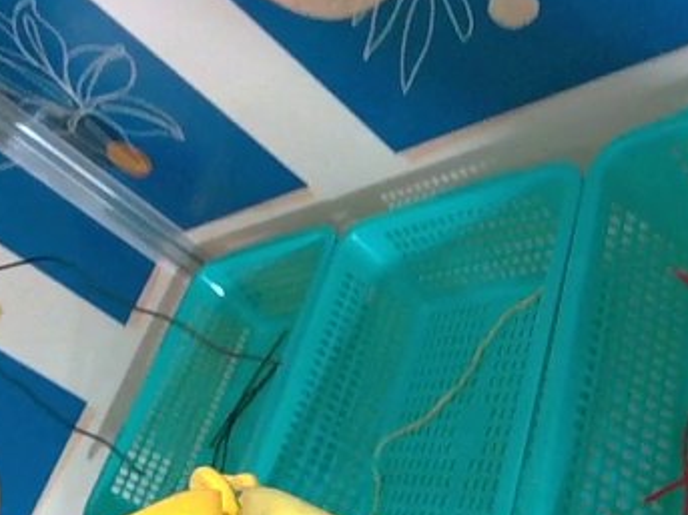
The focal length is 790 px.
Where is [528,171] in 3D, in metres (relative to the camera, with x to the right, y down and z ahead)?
(0.142, -0.068, 0.648)

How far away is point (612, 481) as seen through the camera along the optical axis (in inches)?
19.80

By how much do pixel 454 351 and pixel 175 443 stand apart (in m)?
0.36

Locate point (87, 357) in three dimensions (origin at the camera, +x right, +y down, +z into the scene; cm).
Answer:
(-31.6, 12.4, 93.9)

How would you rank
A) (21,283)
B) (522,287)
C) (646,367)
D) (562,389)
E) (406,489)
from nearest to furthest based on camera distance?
(562,389) → (646,367) → (406,489) → (522,287) → (21,283)

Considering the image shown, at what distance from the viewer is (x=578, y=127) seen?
0.66 meters

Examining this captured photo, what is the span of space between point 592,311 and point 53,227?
2.156 ft

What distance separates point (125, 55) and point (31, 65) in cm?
14.0

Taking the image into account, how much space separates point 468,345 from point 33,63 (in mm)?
536

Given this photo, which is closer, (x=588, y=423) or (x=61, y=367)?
(x=588, y=423)

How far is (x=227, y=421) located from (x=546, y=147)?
0.48 metres

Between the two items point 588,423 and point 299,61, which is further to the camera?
point 299,61

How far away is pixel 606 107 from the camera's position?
636 millimetres

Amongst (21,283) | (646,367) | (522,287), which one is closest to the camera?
(646,367)

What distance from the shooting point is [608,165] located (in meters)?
0.59

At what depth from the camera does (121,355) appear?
3.193ft

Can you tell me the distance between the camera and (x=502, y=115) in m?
0.68

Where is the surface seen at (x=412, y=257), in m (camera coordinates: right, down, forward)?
(0.062, 0.000, 0.770)

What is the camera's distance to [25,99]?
0.87m

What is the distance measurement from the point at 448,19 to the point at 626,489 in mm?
349

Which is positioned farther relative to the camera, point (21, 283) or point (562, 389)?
point (21, 283)

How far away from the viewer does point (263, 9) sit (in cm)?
65.3

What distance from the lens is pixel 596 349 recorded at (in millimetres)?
532
